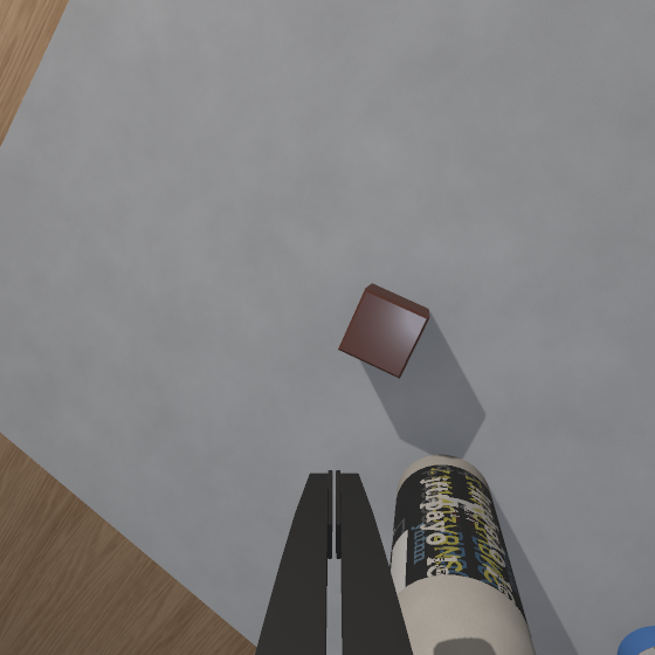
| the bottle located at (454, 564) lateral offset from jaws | right by 5.3 centimetres |
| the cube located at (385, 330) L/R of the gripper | right |
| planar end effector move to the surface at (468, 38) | right by 7.5 centimetres, then up by 12.8 centimetres |
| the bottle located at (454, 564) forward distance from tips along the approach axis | 3.8 centimetres |
